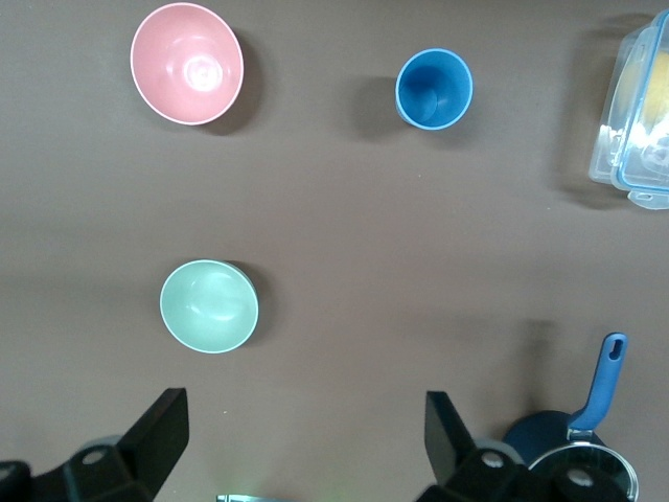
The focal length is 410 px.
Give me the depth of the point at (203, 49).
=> approx. 51.2cm
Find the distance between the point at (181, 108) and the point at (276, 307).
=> approx. 30.3cm
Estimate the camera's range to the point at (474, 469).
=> approx. 10.1cm
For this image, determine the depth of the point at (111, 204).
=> approx. 57.0cm
